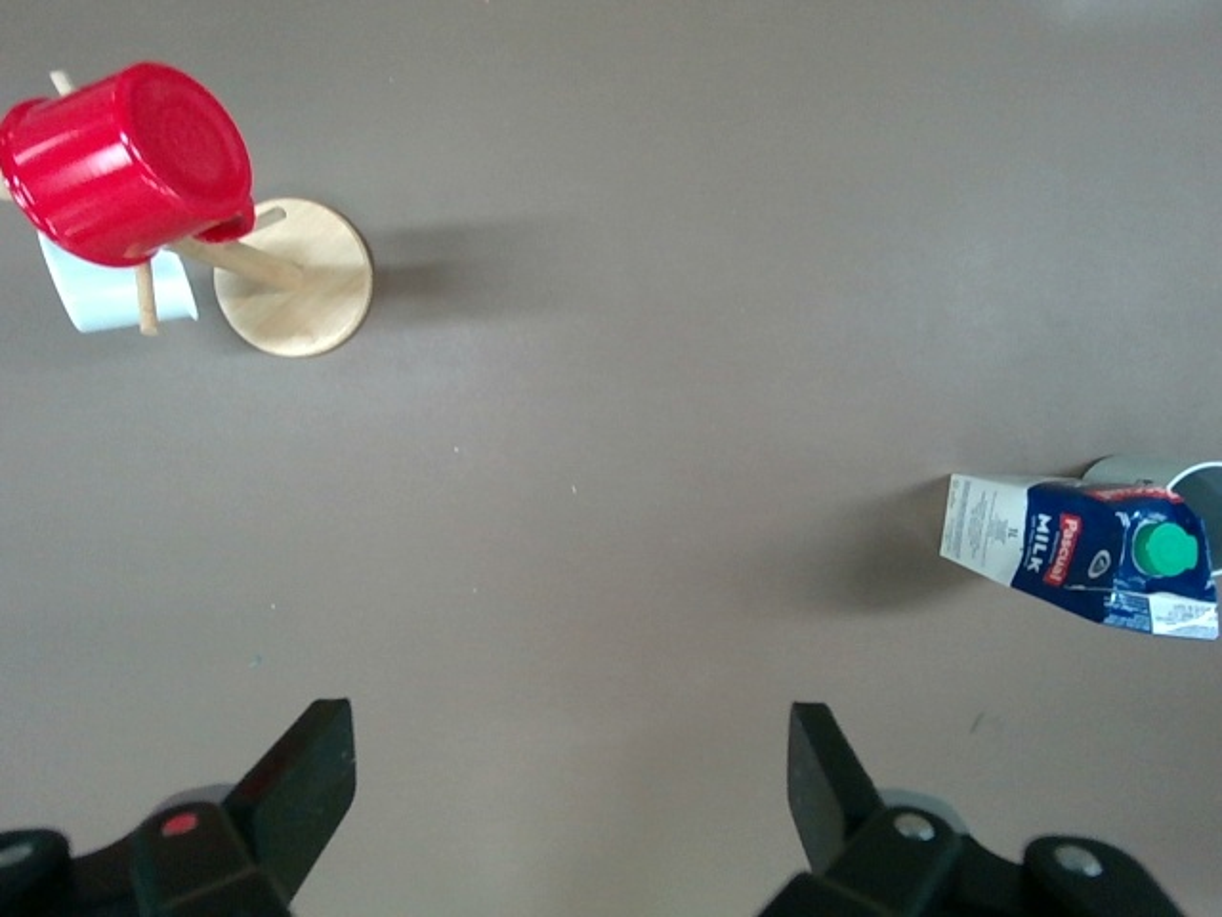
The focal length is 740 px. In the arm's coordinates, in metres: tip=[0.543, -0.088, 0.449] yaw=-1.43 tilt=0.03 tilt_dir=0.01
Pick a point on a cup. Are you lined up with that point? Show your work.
Cup: pixel (125, 167)
Spot straight below the gripper: (604, 508)
Error right in the picture ≈ -0.187 m
Error up in the picture ≈ 0.180 m
Picture right, in the arm's axes = (cos(yaw), sin(yaw)) = (cos(-1.43), sin(-1.43)) = (0.140, -0.990)
Picture up, in the arm's axes = (-sin(yaw), cos(yaw)) = (0.990, 0.140)
Move = error right * picture right + error up * picture up = -0.187 * (0.140, -0.990) + 0.180 * (0.990, 0.140) = (0.152, 0.210) m
Target = tip + move = (0.543, -0.088) + (0.152, 0.210) = (0.695, 0.122) m
Length of the move = sqrt(0.152^2 + 0.210^2) = 0.259 m
Lined up (within 0.02 m)? 0.259 >= 0.02, so no
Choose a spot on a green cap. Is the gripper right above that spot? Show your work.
Green cap: pixel (1165, 549)
Spot straight below the gripper: (604, 508)
Error right in the picture ≈ 0.327 m
Error up in the picture ≈ -0.009 m
Picture right, in the arm's axes = (cos(yaw), sin(yaw)) = (cos(-1.43), sin(-1.43)) = (0.140, -0.990)
Picture up, in the arm's axes = (-sin(yaw), cos(yaw)) = (0.990, 0.140)
Move = error right * picture right + error up * picture up = 0.327 * (0.140, -0.990) + (-0.009) * (0.990, 0.140) = (0.037, -0.325) m
Target = tip + move = (0.543, -0.088) + (0.037, -0.325) = (0.580, -0.413) m
Length of the move = sqrt(0.037^2 + (-0.325)^2) = 0.327 m
Lined up (within 0.02 m)? 0.327 >= 0.02, so no
